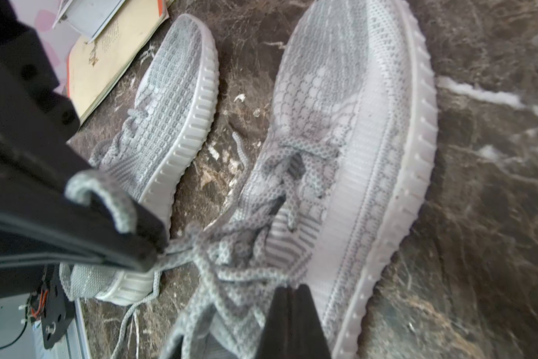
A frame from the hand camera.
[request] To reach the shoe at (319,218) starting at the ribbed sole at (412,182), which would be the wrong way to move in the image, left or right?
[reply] right
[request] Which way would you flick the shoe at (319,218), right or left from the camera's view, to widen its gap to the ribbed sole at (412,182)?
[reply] left
